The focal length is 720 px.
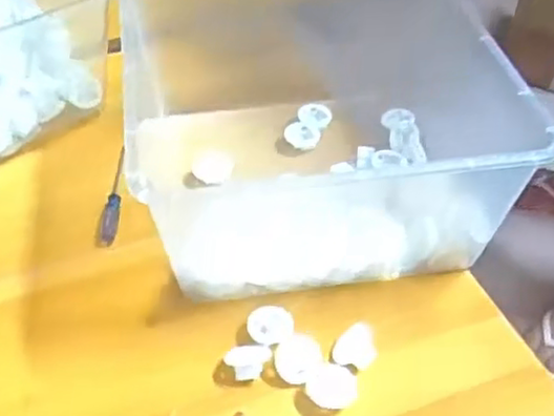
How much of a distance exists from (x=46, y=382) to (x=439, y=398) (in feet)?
0.922

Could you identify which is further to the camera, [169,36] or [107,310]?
[169,36]

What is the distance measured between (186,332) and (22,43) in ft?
1.219

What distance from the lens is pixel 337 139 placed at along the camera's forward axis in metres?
0.700

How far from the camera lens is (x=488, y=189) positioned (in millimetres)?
557

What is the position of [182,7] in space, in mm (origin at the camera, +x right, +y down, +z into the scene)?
(-93, -196, 705)

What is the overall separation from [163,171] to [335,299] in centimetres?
20.7

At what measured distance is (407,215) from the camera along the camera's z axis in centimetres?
61.5

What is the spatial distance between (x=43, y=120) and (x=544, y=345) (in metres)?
0.797

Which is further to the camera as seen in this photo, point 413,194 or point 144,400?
point 413,194

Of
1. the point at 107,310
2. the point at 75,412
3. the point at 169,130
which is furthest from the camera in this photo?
the point at 169,130

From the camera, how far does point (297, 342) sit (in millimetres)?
532

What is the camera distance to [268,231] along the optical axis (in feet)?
1.928

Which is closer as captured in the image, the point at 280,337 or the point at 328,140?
the point at 280,337

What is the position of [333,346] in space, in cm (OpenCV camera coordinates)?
(4.1, 10.2, 53.6)

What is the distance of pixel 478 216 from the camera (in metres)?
0.568

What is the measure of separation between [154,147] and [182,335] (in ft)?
0.663

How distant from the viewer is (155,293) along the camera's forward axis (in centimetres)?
58.2

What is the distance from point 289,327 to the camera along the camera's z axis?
53.9 centimetres

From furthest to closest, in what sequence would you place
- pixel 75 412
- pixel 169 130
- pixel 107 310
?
pixel 169 130 → pixel 107 310 → pixel 75 412

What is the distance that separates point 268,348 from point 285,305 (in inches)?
1.81

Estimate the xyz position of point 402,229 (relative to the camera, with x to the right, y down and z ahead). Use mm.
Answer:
(105, 18, 611)

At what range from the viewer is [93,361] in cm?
53.9
